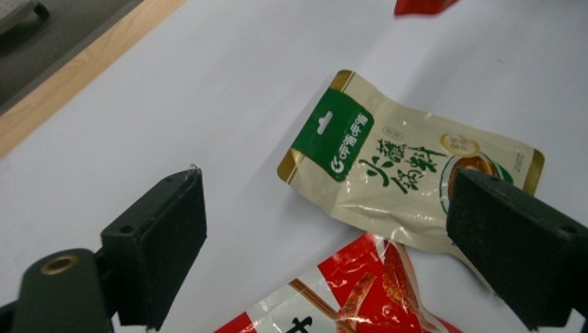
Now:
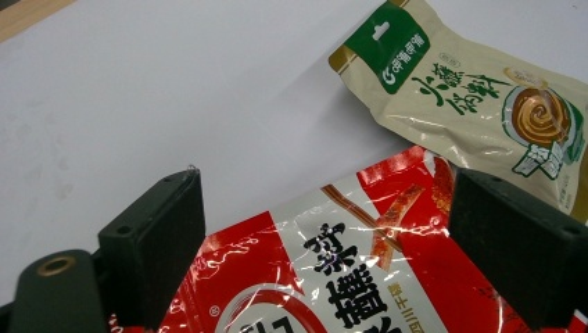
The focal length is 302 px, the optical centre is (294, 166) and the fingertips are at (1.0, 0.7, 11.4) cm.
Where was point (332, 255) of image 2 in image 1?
out of view
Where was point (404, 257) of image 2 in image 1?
out of view
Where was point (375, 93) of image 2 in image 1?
[325, 188]
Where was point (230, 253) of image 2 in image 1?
out of view
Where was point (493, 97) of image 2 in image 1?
[431, 172]
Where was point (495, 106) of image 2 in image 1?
[434, 181]
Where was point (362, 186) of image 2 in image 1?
[324, 277]
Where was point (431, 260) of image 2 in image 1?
out of view
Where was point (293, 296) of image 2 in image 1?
out of view
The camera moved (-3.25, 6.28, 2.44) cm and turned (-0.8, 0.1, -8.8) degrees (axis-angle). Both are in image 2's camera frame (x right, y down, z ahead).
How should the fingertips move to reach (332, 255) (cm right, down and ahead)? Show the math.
Same point in image 1: out of view, so can't triangulate
Depth by eye ~ 17.0 cm
Right of the camera = (x - centre x) * depth / focal length = (332 - 294) * 17.0 / 302 = 2.1 cm
Down from the camera = (y - centre y) * depth / focal length = (255 - 166) * 17.0 / 302 = 5.0 cm
Offset = (right, down, depth) - fingertips = (2.1, 5.0, 17.0) - (1.0, 0.7, 11.4) = (1.1, 4.3, 5.6) cm
Is that point where the fingertips would close? no
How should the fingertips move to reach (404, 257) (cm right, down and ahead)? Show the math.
Same point in image 1: out of view, so can't triangulate
Depth by eye ~ 15.9 cm
Right of the camera = (x - centre x) * depth / focal length = (404 - 294) * 15.9 / 302 = 5.8 cm
Down from the camera = (y - centre y) * depth / focal length = (257 - 166) * 15.9 / 302 = 4.8 cm
Offset = (right, down, depth) - fingertips = (5.8, 4.8, 15.9) - (1.0, 0.7, 11.4) = (4.8, 4.1, 4.5) cm
Is that point where the fingertips would close? no
